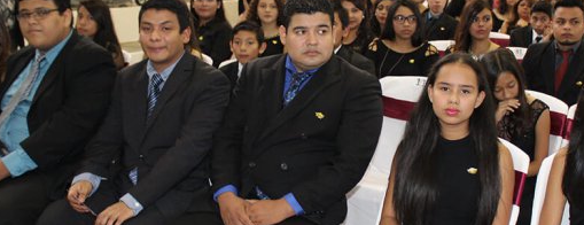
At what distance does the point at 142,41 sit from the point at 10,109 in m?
0.67

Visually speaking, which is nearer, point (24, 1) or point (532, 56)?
point (24, 1)

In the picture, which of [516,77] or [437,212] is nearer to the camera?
[437,212]

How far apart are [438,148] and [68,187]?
4.95ft

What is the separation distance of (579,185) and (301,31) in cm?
111

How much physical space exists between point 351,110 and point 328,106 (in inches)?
3.4

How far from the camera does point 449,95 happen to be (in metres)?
2.35

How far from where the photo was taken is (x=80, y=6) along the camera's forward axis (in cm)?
425

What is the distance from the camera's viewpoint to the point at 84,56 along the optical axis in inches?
117

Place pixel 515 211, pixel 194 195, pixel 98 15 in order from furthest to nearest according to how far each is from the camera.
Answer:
pixel 98 15 > pixel 194 195 > pixel 515 211

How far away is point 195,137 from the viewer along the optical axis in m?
2.74

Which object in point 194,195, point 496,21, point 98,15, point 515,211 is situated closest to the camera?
point 515,211

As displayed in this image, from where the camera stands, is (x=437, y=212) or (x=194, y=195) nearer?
(x=437, y=212)

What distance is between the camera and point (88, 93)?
2.95 m

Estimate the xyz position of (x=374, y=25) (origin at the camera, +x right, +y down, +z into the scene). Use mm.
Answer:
(657, -688, 5634)

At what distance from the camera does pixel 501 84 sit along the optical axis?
3.15m

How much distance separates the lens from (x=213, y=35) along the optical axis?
18.1 ft

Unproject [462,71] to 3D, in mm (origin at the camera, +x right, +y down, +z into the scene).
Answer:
(575, -137, 2371)

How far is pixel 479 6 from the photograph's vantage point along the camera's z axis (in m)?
4.59

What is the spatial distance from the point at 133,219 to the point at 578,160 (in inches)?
62.4

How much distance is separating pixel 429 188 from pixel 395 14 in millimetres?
2429

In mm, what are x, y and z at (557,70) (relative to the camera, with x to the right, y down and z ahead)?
(1575, -249, 4179)

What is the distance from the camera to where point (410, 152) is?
2392 millimetres
